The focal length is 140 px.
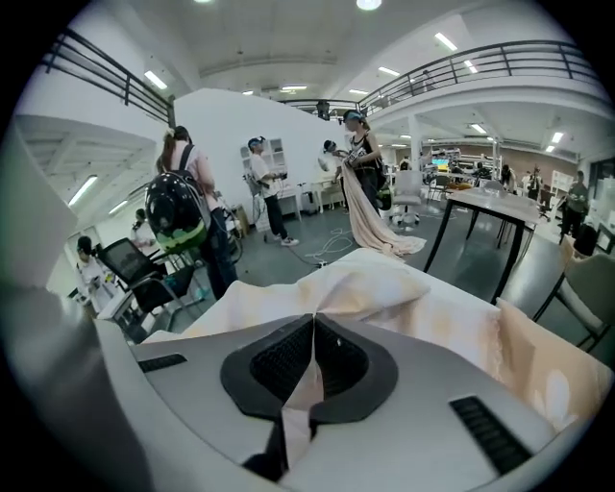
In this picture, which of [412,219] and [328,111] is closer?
[412,219]

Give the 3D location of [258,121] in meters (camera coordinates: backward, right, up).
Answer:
(-2.407, -1.229, 2.601)

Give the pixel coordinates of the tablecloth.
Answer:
(310, 375)

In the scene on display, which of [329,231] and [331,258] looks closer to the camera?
[331,258]

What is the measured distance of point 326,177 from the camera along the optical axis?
11.427 feet

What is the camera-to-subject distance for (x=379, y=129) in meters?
4.048

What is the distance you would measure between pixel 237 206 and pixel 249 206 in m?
0.272

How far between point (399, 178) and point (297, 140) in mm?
2339

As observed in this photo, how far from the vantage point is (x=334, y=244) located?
1968 millimetres

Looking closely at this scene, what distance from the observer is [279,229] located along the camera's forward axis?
2191 mm

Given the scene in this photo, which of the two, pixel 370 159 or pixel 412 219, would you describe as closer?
pixel 370 159

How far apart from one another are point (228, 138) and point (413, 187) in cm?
369.1

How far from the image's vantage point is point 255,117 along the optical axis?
2.349 m

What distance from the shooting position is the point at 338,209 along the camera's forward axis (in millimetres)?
3416

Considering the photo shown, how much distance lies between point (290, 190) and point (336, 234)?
153.5 cm

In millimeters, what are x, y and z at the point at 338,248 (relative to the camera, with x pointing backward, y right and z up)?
(-1850, 294, -56)

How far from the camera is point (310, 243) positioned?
2.114 meters

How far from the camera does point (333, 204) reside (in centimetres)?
370.0
